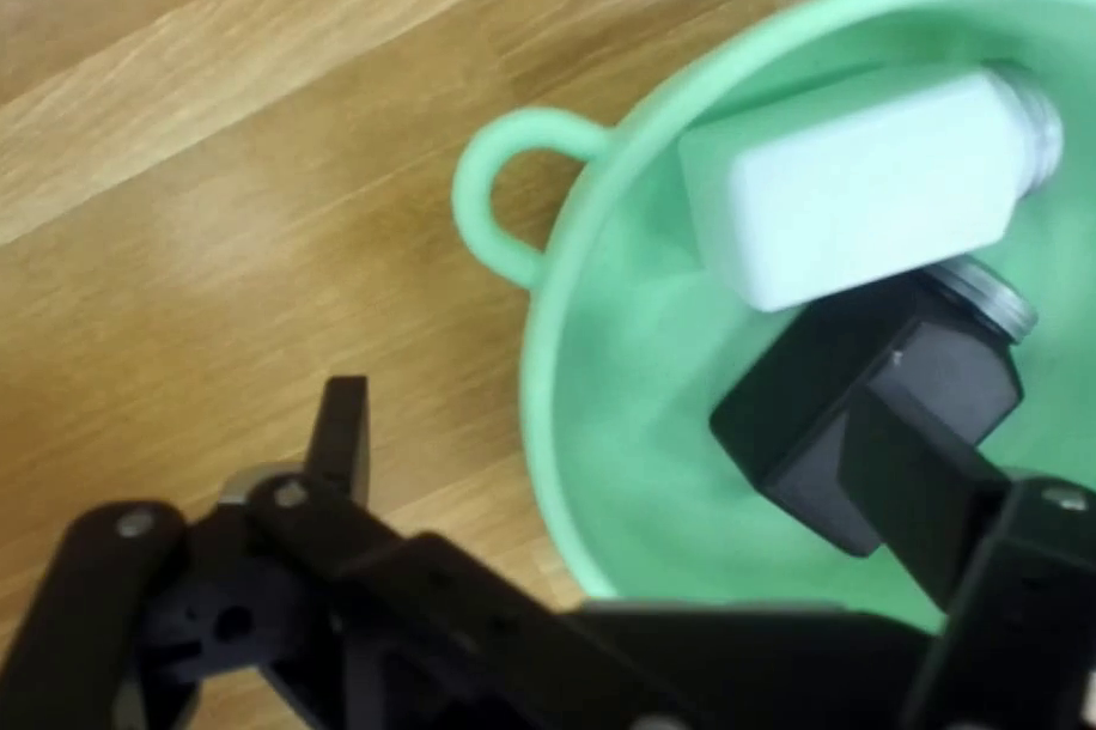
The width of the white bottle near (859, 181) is 0.04 metres.
